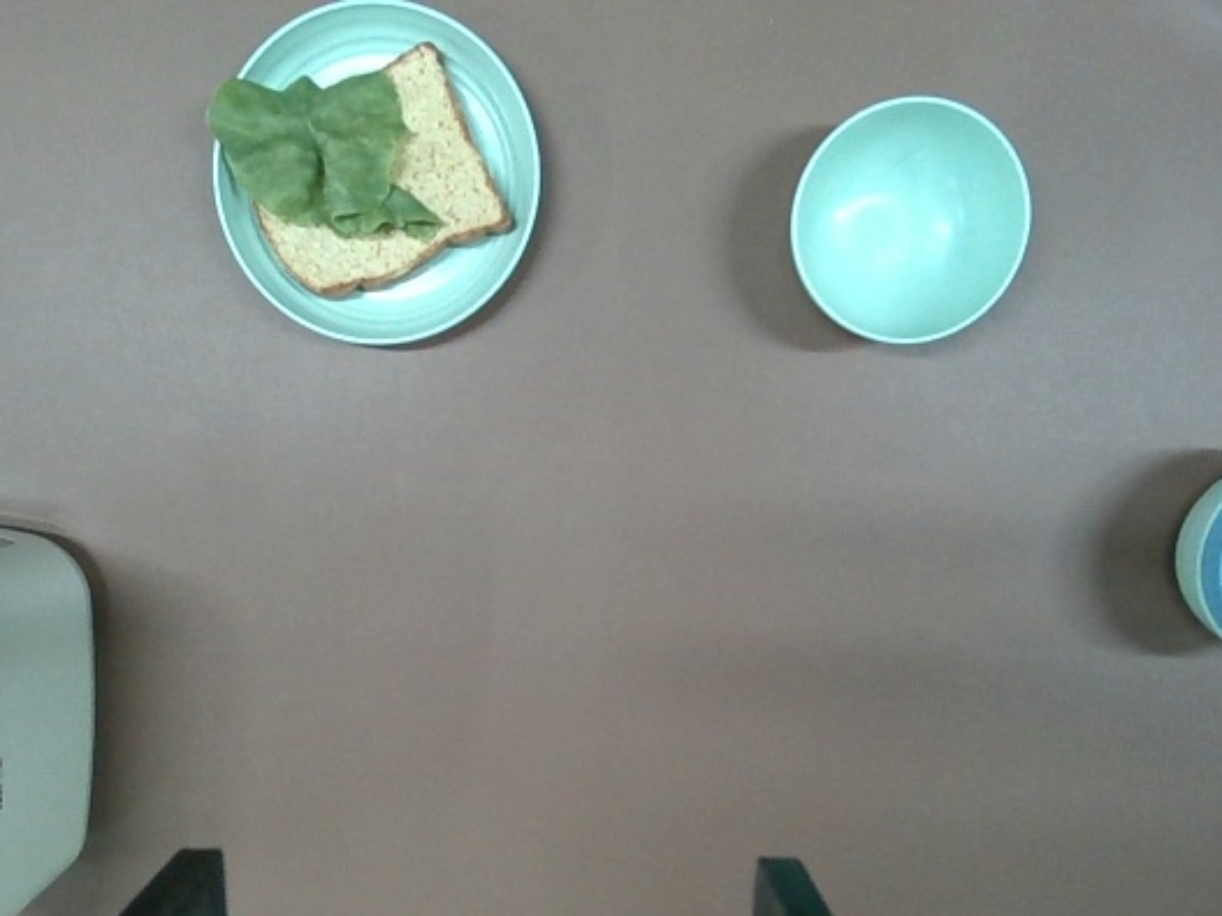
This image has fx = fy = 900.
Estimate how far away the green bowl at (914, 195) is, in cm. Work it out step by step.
Physical size ≈ 13.3 cm
Edge pixels: (829, 138), (993, 302)
Size in pixels = sqrt((993 - 829)^2 + (302 - 138)^2) = 232 px
Depth = focal length * physical size / size in pixels = 900 * 13.3 / 232 = 51.6 cm
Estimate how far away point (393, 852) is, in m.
0.637
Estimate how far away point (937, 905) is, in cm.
62.9
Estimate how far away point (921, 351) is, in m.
0.570
